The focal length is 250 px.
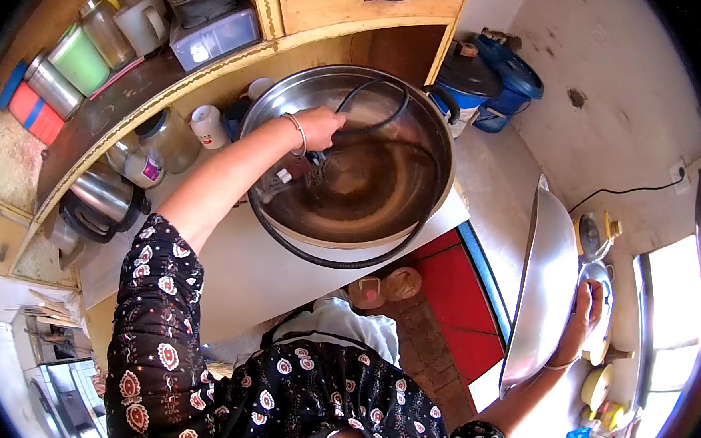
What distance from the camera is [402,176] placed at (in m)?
0.446

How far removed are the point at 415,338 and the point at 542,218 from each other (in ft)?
4.351

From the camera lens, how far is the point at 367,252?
0.285m

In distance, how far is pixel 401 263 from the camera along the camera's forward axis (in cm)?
127.7

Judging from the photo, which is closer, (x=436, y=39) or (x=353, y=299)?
(x=436, y=39)

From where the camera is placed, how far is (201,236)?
22.9 cm

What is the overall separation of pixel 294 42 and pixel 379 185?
0.288m

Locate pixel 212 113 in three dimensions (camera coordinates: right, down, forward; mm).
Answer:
(-317, -249, 472)

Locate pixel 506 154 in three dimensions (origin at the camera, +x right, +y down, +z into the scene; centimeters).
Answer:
(64.3, -26.7, 84.8)

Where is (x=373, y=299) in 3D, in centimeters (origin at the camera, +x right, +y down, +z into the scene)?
(9.9, 34.0, 100.6)

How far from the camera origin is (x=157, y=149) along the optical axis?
420mm

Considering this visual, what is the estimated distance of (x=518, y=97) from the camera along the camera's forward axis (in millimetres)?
620

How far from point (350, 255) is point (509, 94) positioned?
2.445 ft

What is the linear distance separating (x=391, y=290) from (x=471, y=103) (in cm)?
85.2

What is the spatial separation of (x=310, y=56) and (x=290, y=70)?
5.9 centimetres

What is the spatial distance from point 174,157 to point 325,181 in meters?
0.440

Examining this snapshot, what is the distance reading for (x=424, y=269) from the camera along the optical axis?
4.131 feet

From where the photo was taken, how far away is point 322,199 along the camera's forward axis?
0.443m

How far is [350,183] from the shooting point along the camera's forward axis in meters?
0.454
